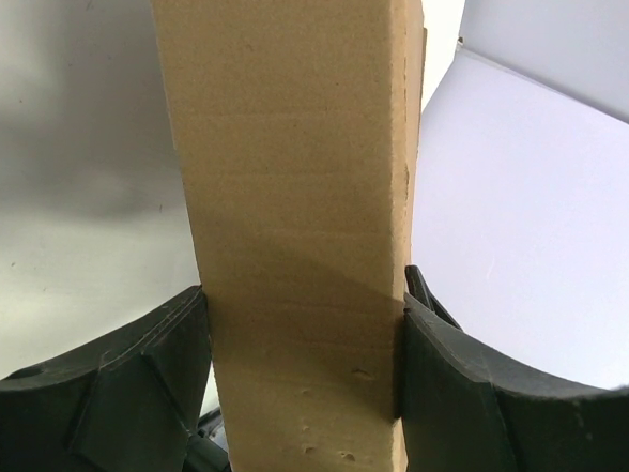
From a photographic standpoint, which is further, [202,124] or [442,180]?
[442,180]

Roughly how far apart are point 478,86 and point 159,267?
2.477 feet

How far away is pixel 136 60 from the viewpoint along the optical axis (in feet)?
0.574

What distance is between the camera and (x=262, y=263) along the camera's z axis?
0.122 m

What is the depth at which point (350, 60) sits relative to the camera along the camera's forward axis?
0.327 feet

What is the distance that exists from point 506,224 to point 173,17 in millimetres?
766

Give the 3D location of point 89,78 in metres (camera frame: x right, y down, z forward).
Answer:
(-0.086, -0.060, 0.160)

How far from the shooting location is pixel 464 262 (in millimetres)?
774

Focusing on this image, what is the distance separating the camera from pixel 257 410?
0.468 feet

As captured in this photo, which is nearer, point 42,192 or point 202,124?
point 202,124

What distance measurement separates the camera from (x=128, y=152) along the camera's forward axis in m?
0.198

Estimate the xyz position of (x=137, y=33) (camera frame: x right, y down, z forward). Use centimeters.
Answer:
(-7.1, -8.1, 16.9)

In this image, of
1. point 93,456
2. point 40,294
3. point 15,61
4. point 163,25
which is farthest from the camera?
point 40,294

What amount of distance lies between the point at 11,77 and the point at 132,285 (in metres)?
0.145

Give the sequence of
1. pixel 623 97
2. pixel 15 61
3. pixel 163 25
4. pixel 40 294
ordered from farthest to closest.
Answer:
pixel 623 97
pixel 40 294
pixel 15 61
pixel 163 25

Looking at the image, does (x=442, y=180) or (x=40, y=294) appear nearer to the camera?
(x=40, y=294)

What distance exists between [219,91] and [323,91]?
0.029m

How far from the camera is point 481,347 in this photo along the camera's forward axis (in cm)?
9.0

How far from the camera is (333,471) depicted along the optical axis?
0.144 metres

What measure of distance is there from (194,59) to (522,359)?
781 mm

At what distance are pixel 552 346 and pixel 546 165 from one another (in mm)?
326

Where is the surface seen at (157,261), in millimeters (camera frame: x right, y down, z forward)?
(-100, 17, 267)

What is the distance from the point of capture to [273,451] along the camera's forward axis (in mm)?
148
